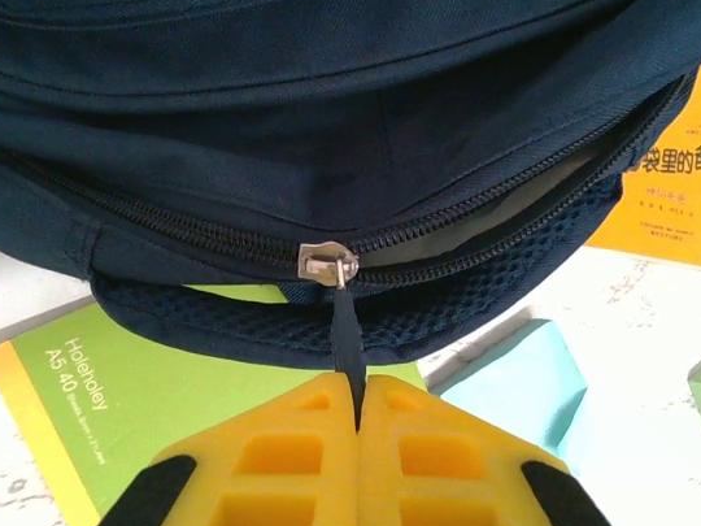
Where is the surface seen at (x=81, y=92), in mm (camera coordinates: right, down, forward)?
(-67, -42, 123)

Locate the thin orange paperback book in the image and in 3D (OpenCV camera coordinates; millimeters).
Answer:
(687, 159), at (212, -65, 313)

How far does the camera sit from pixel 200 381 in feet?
0.675

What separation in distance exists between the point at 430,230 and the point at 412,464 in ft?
0.201

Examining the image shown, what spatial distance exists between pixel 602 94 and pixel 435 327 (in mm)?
74

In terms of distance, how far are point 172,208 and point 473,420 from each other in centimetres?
9.2

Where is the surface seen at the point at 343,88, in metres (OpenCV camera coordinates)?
(-0.002, -0.046, 0.133)

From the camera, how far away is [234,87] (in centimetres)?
12.9

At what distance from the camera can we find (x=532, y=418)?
0.862ft

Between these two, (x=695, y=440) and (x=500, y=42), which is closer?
(x=500, y=42)

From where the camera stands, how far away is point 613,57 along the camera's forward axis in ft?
0.403

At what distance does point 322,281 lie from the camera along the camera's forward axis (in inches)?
4.44

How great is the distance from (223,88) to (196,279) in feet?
0.162

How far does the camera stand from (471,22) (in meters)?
0.132

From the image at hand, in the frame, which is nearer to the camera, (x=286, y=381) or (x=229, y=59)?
(x=229, y=59)

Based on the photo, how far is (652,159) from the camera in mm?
302

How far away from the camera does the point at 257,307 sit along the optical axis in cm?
14.4

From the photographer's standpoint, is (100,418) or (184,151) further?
(100,418)

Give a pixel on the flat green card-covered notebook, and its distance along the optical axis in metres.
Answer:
(135, 386), 0.197 metres
